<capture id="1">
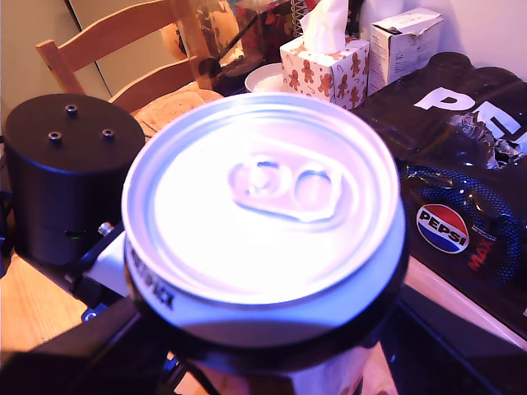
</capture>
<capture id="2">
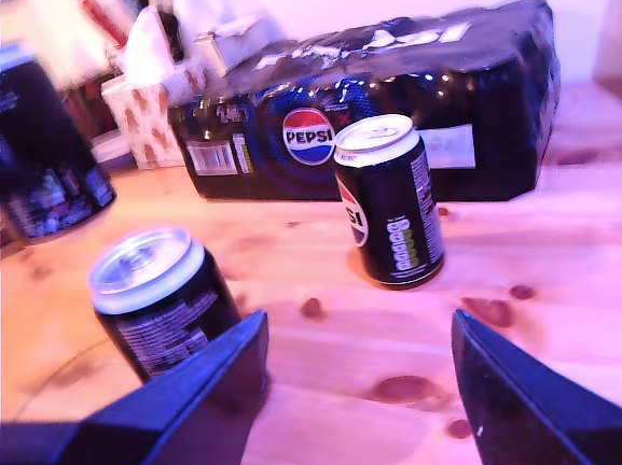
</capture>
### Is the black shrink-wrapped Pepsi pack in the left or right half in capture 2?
Right

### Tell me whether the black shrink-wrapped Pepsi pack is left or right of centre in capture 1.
Right

